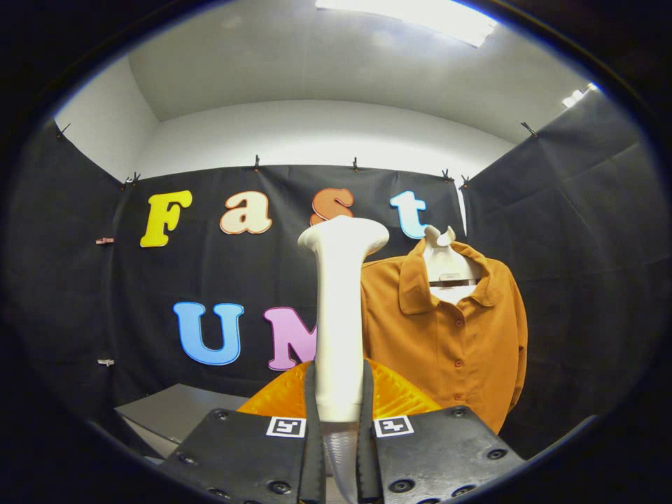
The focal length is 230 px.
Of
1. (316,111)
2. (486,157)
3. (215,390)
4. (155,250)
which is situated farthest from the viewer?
(486,157)

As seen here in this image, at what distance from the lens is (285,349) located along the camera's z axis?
0.799 m

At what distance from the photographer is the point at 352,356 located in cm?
11.6

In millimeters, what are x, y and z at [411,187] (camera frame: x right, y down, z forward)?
(411, -409, 1158)

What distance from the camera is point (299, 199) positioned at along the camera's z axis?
1025 millimetres

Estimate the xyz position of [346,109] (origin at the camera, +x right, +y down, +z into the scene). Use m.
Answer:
(0.069, -1.242, 1.415)

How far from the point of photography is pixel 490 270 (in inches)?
15.69

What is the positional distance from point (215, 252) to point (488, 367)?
1.007 metres

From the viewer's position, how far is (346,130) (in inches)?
51.18

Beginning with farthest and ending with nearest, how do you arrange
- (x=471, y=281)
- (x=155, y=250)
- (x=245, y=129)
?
(x=245, y=129), (x=155, y=250), (x=471, y=281)

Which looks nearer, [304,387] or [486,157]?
[304,387]

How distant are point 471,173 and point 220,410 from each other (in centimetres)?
172.8

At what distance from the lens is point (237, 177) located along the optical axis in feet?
3.246

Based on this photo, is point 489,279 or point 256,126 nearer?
point 489,279

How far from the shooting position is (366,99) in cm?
151.8

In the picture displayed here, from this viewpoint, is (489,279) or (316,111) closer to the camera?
(489,279)

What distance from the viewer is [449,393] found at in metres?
0.308

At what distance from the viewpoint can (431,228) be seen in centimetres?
46.2

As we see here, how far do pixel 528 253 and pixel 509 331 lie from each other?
591 mm

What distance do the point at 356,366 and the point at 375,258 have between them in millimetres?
880

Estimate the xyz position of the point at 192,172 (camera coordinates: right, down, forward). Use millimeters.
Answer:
(-729, -473, 936)

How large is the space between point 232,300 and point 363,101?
194.3cm

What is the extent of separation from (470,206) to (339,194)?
2.573 feet
